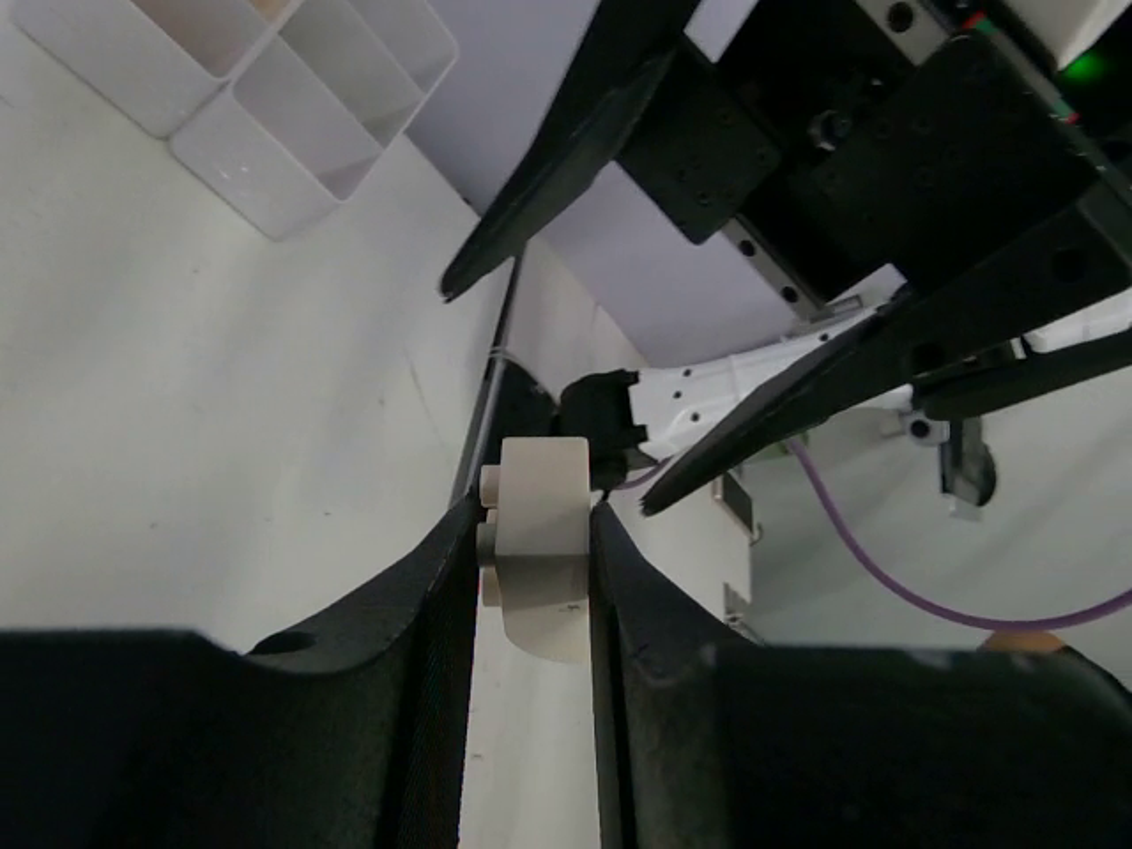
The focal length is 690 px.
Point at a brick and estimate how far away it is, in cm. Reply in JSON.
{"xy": [538, 550], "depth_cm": 13.7}
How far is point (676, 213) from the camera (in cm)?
21.8
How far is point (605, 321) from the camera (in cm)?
87.7
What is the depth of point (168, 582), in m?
0.368
